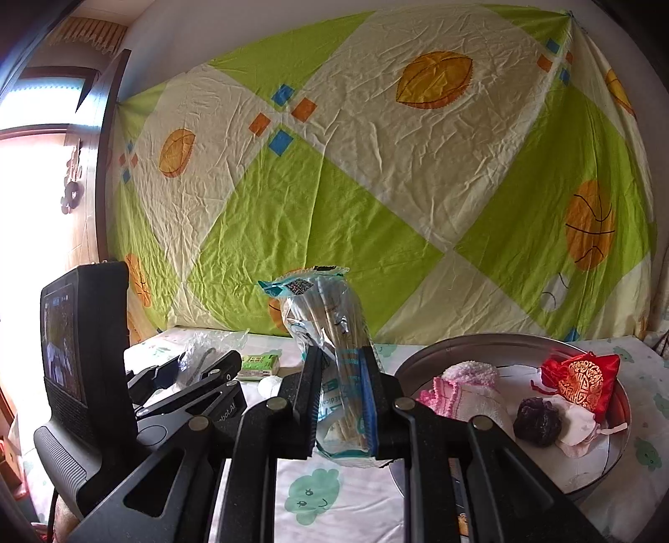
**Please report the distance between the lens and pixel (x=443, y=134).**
Its depth is about 0.318 metres.

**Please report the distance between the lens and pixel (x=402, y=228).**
Its depth is about 0.379 metres.

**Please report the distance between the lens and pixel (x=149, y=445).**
Its depth is about 0.072 metres.

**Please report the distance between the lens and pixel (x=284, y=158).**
Its depth is about 0.396 metres.

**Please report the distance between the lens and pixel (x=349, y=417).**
Its depth is about 0.103 metres.

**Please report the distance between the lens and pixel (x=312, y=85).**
Its depth is about 0.347 metres.

